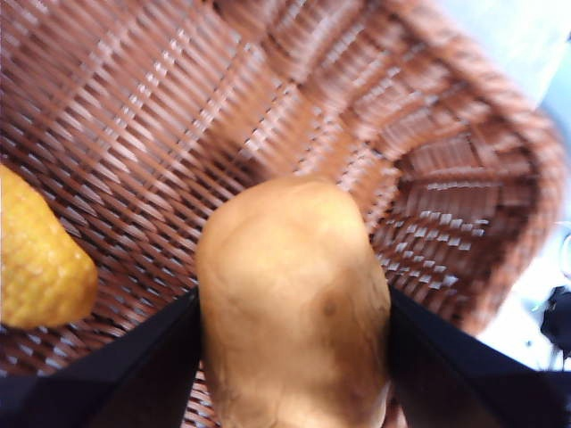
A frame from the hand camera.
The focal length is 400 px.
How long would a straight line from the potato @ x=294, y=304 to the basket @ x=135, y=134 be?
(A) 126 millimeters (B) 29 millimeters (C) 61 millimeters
(A) 126 millimeters
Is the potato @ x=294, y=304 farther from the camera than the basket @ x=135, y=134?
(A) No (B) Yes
(A) No
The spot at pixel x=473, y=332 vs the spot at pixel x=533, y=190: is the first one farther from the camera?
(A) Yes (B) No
(B) No
